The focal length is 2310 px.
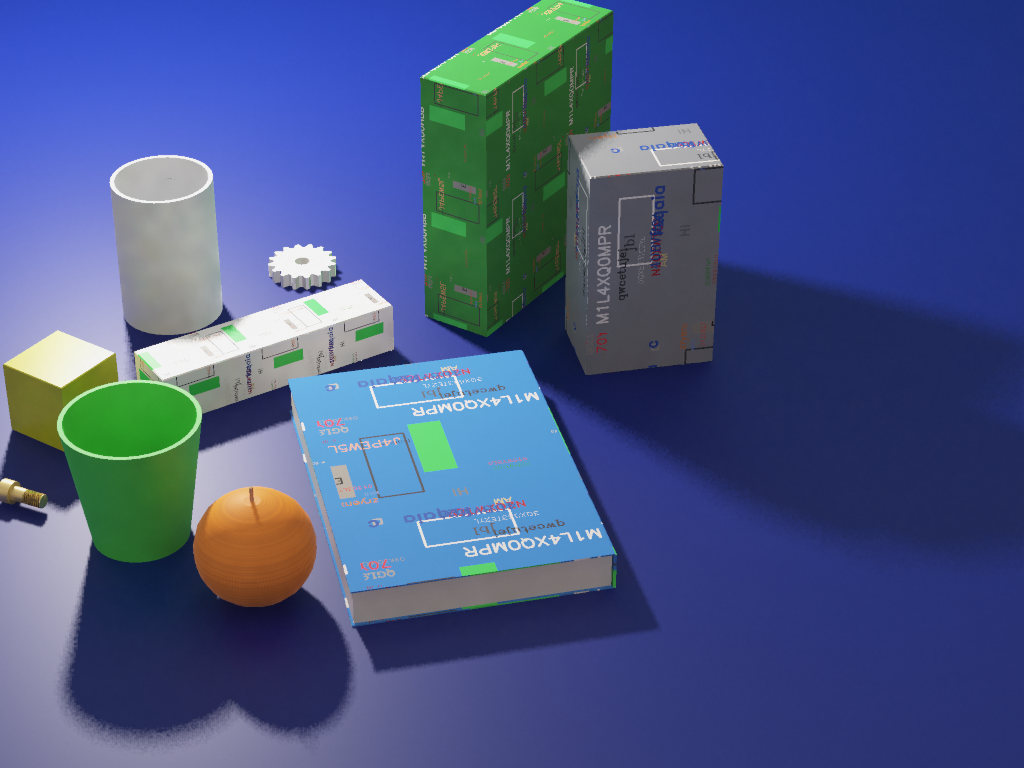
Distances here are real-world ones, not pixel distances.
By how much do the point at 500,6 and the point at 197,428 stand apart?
2.857ft

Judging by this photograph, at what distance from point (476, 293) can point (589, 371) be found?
103 mm

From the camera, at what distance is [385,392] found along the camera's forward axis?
1580 millimetres

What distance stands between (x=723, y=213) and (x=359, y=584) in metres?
0.580

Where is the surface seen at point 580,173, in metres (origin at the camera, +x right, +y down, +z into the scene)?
(0.047, -0.145, 1.590)

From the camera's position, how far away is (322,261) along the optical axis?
1764mm

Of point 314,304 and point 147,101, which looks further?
point 147,101

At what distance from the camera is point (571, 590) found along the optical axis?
143.8 centimetres

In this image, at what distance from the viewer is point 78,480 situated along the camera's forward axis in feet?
4.708

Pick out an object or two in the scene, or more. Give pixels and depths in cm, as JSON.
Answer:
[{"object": "box", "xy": [507, 158], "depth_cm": 163.6}, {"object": "cube", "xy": [53, 382], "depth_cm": 154.1}]

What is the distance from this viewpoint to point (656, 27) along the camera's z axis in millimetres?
2152

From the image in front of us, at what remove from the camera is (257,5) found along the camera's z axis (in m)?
2.192

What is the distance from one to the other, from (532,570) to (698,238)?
306 mm

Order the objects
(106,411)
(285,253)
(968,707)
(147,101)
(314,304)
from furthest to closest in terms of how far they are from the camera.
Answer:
(147,101)
(285,253)
(314,304)
(106,411)
(968,707)

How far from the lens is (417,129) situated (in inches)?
77.73

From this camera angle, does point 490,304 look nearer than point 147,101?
Yes

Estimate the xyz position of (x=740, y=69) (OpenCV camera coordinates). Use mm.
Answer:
(205, -282, 2076)

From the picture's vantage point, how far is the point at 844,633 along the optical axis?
4.611ft
